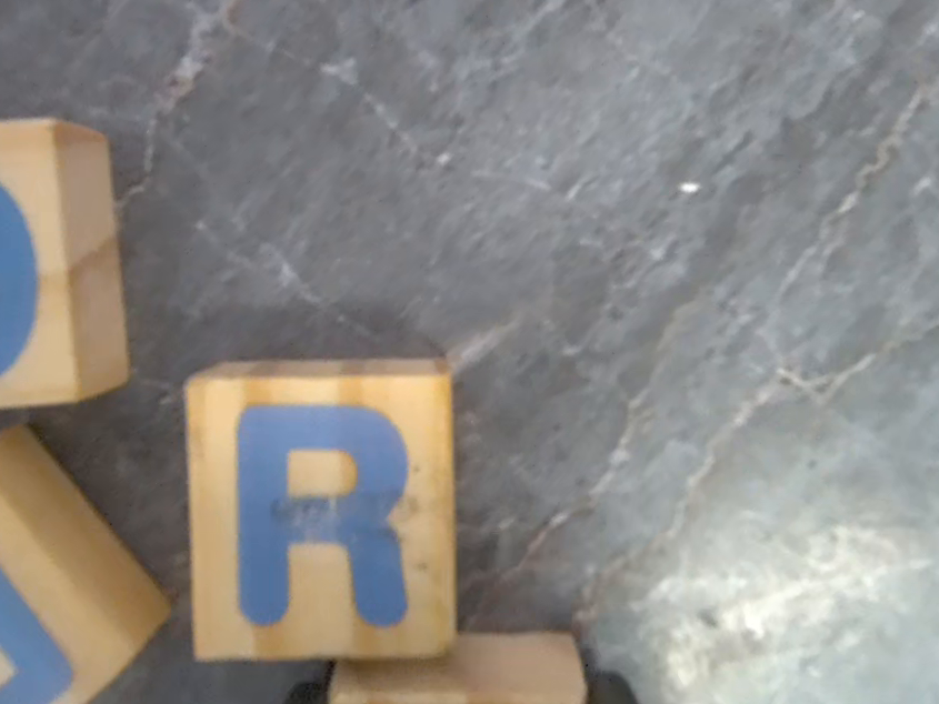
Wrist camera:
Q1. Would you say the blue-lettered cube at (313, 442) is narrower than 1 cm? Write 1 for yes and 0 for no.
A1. 0

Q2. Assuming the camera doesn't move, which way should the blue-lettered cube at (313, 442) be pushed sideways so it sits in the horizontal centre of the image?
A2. right

